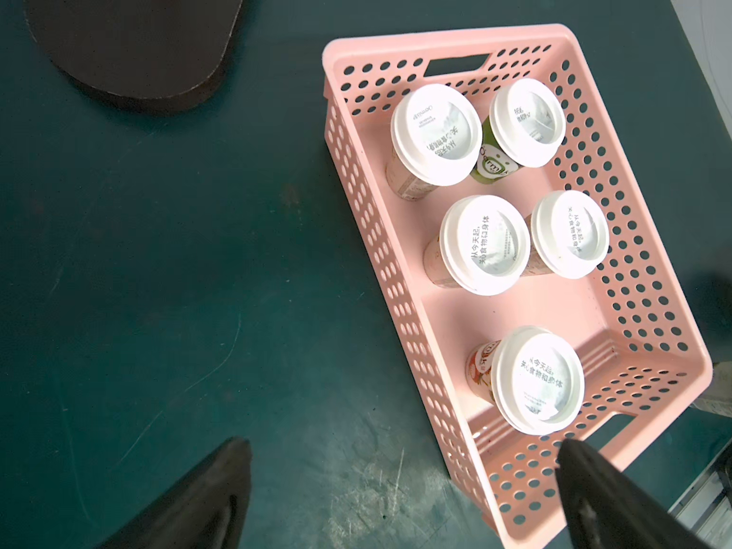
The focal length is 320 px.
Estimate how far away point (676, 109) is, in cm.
48.6
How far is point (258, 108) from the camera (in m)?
0.271
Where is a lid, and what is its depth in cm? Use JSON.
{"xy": [571, 237], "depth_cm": 26.9}
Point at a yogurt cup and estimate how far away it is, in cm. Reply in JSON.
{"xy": [434, 118], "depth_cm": 23.9}
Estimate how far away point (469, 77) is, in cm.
30.0
